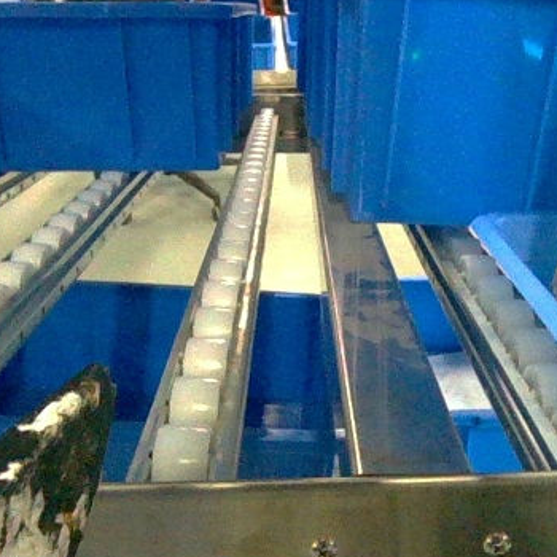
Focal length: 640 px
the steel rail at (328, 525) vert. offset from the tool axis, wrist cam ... Down: 10.5cm
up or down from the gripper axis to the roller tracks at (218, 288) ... Down
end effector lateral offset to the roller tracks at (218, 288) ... Left: 7.5cm
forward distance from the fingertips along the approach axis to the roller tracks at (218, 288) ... 25.7cm
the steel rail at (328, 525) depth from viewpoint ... 19.6cm
